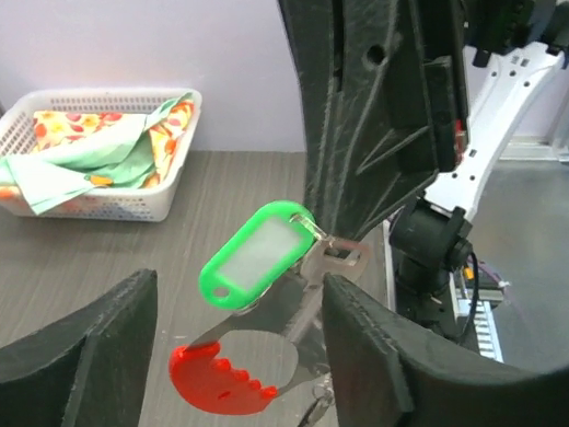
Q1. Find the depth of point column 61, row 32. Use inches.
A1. Point column 61, row 32 sits about 30.1 inches away.

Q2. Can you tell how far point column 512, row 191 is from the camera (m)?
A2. Point column 512, row 191 sits about 0.765 meters away.

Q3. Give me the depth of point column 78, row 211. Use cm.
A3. Close to 72.8 centimeters.

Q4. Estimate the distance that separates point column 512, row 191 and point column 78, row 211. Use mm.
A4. It comes to 684 millimeters.

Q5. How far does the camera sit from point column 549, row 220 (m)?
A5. Somewhere near 0.719 meters.

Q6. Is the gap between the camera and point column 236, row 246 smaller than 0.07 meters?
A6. no

